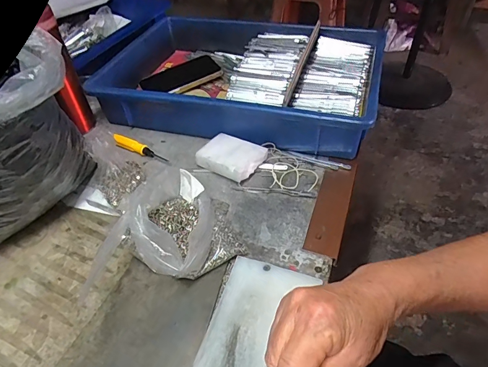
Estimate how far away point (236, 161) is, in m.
0.486
